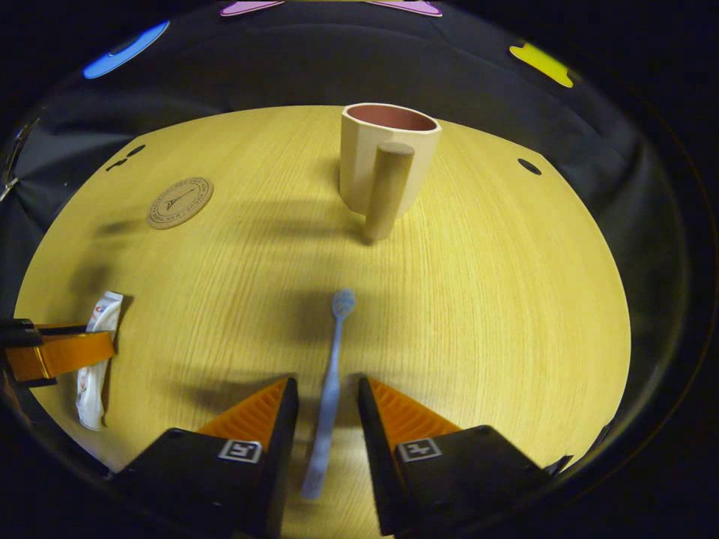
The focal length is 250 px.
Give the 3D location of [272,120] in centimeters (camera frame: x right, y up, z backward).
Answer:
(-14.4, 31.1, -33.9)

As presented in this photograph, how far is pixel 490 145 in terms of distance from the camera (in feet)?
1.19

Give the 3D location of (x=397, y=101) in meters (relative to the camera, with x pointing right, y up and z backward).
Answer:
(0.091, 0.376, -0.364)

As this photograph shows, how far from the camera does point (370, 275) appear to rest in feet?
0.62

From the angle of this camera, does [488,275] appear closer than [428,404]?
No

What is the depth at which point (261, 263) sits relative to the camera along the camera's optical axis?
184mm

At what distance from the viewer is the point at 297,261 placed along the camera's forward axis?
188mm

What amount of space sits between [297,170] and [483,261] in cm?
22.9

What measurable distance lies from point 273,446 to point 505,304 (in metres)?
0.21

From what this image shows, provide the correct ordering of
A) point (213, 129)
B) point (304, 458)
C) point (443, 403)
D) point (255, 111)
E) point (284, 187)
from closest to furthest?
1. point (304, 458)
2. point (443, 403)
3. point (284, 187)
4. point (213, 129)
5. point (255, 111)

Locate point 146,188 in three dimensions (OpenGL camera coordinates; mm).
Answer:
(-307, 143, -231)

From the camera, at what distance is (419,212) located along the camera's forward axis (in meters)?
0.23

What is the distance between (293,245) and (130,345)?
0.607 ft

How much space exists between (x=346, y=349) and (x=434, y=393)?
0.07 metres

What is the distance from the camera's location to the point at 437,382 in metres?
0.15

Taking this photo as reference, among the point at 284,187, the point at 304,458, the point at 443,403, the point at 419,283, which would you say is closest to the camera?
the point at 304,458

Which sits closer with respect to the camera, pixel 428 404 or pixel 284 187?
pixel 428 404

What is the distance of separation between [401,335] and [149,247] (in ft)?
0.86

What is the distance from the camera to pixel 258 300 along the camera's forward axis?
16.7cm

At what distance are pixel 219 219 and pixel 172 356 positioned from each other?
0.15 m

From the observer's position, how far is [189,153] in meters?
0.28

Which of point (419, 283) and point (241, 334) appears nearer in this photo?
point (241, 334)

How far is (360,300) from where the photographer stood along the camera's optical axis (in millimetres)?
176
